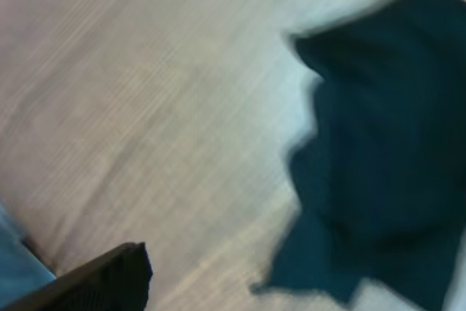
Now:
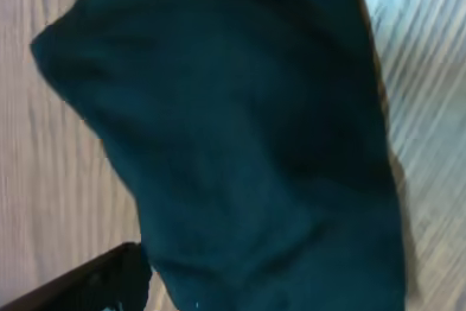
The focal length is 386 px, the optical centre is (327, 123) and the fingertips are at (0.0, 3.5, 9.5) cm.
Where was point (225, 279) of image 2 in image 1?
[352, 241]
